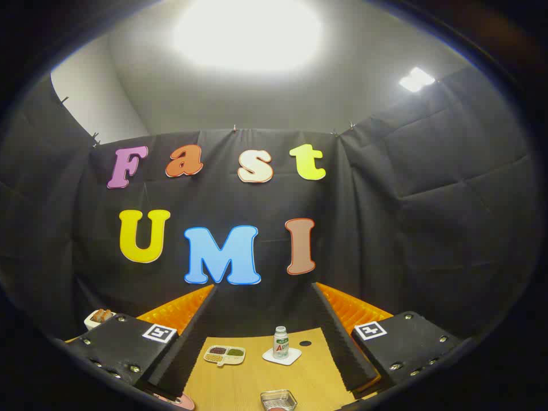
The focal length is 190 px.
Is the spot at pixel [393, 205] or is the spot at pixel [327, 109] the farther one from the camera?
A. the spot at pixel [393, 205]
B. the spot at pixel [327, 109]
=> B. the spot at pixel [327, 109]
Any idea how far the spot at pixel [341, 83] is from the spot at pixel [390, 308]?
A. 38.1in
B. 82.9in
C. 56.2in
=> B. 82.9in
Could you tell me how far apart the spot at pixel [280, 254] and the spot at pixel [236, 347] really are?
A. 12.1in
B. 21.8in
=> B. 21.8in
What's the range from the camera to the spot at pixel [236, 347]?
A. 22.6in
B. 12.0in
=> A. 22.6in
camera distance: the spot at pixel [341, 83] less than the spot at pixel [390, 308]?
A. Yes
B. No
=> B. No
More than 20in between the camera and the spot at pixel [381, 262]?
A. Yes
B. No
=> A. Yes
